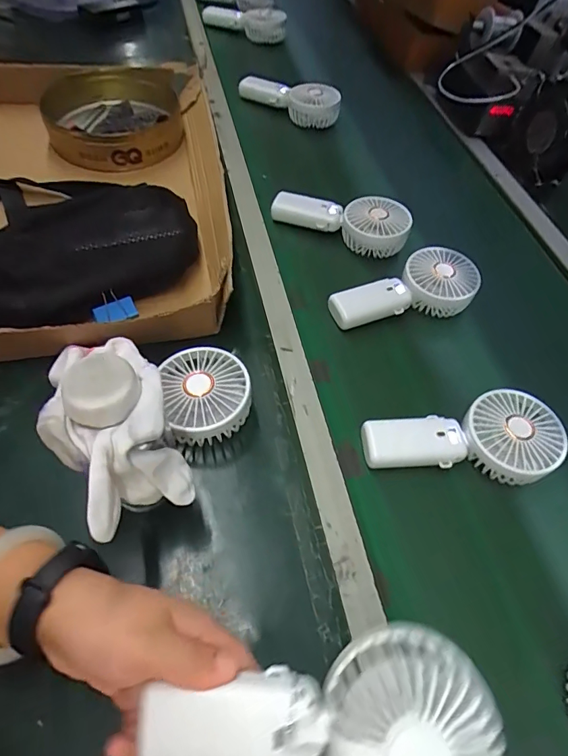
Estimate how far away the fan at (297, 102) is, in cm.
79.2
